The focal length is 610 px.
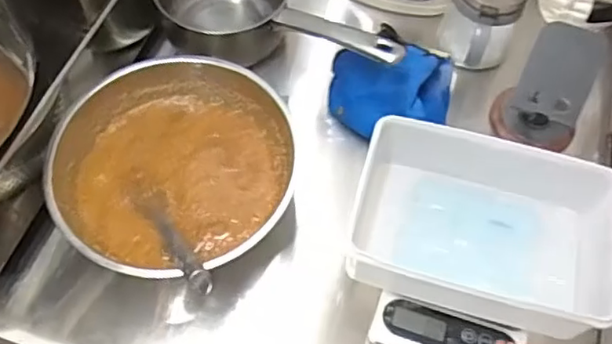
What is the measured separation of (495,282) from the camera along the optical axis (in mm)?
592

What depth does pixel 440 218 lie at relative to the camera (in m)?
0.592

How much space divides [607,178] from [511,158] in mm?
80

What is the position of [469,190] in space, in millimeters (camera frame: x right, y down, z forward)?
(154, 17, 584)

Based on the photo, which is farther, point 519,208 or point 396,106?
point 396,106

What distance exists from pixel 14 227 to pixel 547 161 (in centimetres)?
55.3

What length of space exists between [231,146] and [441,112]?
239 millimetres

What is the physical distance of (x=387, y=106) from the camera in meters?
0.645

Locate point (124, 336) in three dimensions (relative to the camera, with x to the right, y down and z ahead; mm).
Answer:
(-170, 153, 569)

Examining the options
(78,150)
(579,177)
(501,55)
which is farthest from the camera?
(501,55)

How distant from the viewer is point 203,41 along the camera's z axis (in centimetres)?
69.5

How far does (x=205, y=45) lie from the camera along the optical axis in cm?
69.8

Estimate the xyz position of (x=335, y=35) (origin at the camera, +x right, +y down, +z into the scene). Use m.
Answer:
(0.031, -0.144, 0.640)

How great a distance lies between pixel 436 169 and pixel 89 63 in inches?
18.90

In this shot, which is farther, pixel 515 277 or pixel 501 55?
pixel 501 55

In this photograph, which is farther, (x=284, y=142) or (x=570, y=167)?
(x=284, y=142)

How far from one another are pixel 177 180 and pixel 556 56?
0.401 meters

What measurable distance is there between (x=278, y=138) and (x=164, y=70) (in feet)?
0.486

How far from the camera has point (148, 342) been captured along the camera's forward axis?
1.896 ft

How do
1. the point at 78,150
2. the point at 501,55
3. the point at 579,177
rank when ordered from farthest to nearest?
the point at 501,55
the point at 78,150
the point at 579,177

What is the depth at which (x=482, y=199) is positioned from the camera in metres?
0.583

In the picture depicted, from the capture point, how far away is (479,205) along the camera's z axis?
0.585 m

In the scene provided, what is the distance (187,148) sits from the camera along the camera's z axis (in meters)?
0.623
